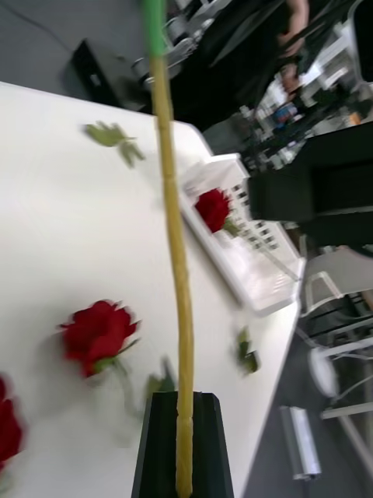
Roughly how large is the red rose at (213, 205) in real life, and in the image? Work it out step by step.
True size ≈ 7.9 cm
Opposite edges: (205, 193), (224, 221)
Size in pixels = sqrt((224 - 205)^2 + (221 - 193)^2) = 34 px
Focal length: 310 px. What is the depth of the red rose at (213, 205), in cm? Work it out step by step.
Depth = focal length * true size / size in pixels = 310 * 7.9 / 34 = 72.0 cm
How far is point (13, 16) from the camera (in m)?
1.89
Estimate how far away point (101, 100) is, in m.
2.07
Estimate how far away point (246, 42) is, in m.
1.39
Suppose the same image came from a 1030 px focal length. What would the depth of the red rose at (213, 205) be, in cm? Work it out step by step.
Depth = focal length * true size / size in pixels = 1030 * 7.9 / 34 = 239.3 cm
